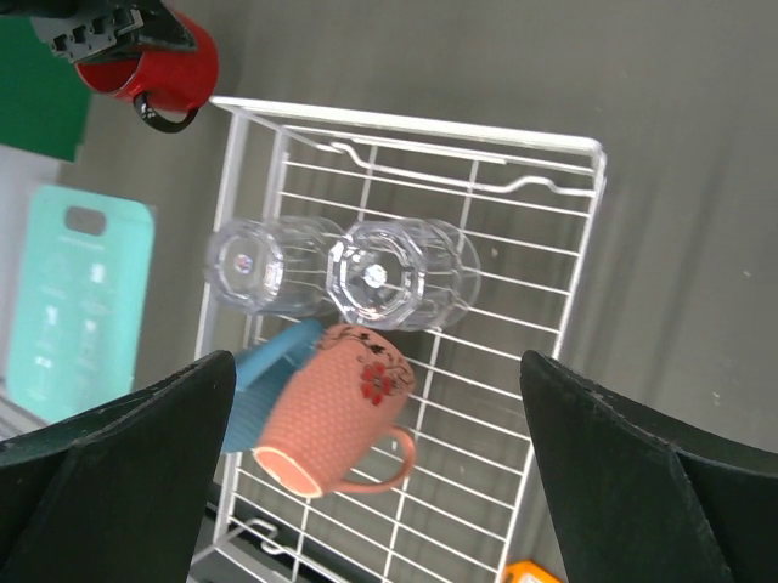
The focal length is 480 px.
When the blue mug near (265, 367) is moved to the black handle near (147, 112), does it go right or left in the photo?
left
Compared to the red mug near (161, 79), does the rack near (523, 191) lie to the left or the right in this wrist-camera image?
right
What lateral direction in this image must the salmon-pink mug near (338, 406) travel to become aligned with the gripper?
right
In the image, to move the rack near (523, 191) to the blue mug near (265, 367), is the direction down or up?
down
